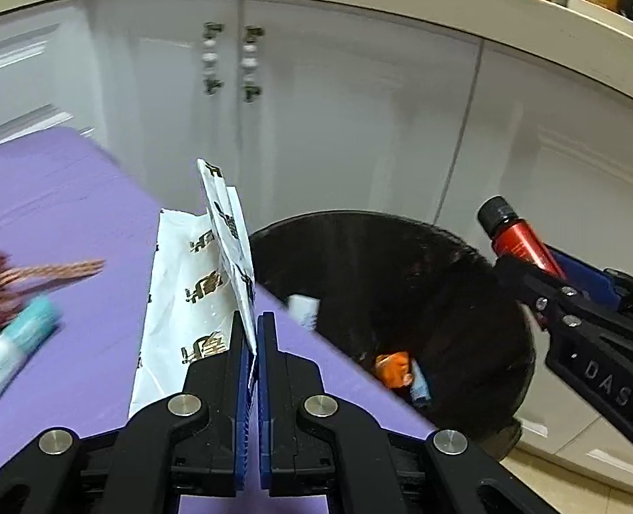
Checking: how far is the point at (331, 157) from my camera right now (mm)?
587 millimeters

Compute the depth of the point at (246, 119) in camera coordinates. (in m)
0.622 meters

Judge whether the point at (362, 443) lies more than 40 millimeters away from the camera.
Yep

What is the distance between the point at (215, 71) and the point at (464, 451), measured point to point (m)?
0.630 meters

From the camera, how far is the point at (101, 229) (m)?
0.248 meters

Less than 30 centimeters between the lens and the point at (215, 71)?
Nope

